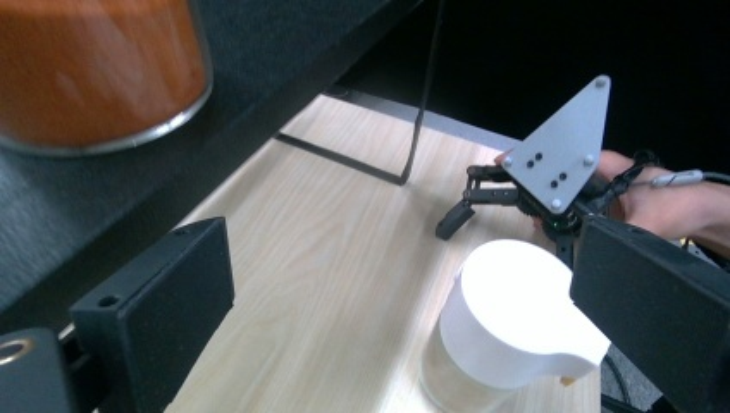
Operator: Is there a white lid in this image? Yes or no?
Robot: Yes.
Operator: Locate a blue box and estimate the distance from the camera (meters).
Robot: This photo doesn't show any blue box.
